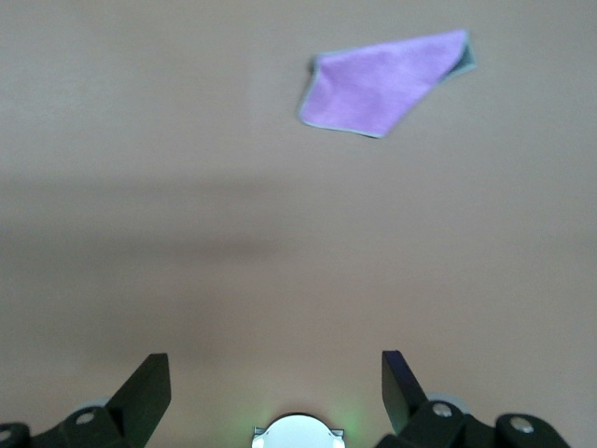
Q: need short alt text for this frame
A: Purple cloth on beige surface, gripper open
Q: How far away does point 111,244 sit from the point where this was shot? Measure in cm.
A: 63.0 cm
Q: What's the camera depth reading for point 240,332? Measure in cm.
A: 67.2 cm
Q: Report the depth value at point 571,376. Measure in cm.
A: 69.5 cm
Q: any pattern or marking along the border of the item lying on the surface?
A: blue-grey edging
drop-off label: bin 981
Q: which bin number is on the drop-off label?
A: bin 981
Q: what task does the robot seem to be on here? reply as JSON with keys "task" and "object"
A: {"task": "probably reaching to pick up or fold", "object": "purple cloth"}
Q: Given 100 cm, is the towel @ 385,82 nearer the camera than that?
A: yes
